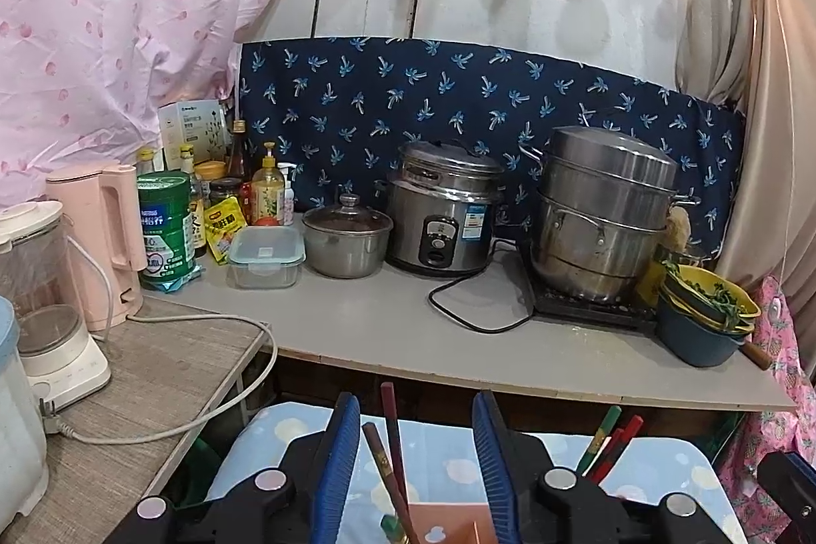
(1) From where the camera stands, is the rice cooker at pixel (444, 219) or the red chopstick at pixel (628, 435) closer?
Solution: red chopstick
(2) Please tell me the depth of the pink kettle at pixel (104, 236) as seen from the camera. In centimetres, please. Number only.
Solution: 45.8
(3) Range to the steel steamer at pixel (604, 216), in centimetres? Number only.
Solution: 68.0
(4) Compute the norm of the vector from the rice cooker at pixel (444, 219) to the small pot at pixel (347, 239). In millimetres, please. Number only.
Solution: 194
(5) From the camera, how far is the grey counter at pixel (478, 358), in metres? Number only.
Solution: 0.634
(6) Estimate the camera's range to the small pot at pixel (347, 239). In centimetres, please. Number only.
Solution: 78.5
